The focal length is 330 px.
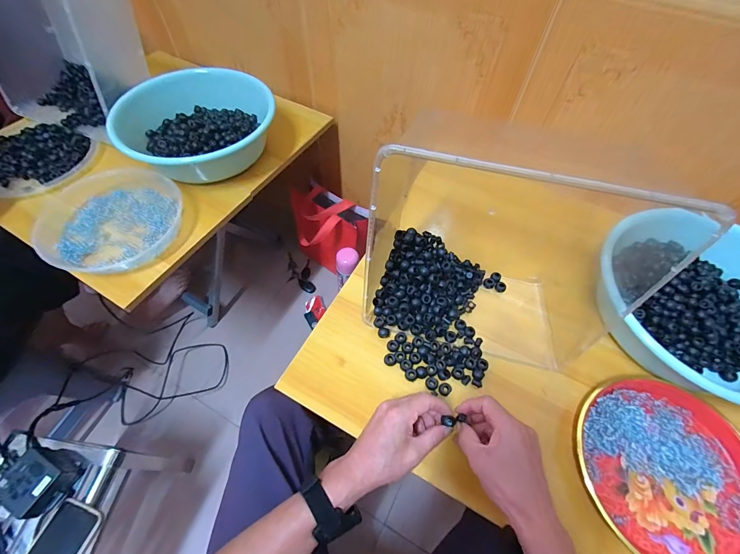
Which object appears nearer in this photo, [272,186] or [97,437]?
[97,437]

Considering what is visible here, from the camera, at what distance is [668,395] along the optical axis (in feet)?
1.501

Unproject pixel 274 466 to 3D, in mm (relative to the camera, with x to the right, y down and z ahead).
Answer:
(-149, 296, 519)

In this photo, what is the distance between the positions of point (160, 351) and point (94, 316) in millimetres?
248

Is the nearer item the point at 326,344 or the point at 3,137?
the point at 326,344

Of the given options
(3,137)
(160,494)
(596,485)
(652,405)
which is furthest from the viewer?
(160,494)

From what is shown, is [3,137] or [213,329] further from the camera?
[213,329]

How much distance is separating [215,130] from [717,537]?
0.948m

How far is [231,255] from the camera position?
1087 mm

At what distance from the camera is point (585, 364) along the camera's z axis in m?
0.505

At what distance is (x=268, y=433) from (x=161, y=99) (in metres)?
0.652

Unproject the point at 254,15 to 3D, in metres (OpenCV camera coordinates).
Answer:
(-0.233, -0.526, 0.667)

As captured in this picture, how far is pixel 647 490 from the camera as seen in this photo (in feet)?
1.322

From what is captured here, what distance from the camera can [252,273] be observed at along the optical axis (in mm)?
1117

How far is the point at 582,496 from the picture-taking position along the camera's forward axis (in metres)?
0.419

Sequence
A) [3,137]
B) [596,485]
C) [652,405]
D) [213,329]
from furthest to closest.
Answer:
[213,329], [3,137], [652,405], [596,485]

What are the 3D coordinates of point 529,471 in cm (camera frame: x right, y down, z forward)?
(15.9, 19.5, 33.2)

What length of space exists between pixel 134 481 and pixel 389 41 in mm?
1061

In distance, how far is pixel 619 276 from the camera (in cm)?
51.5

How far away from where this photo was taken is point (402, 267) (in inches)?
20.25

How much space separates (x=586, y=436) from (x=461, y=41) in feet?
1.975

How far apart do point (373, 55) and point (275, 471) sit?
0.739 metres

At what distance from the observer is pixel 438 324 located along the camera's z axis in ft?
1.632
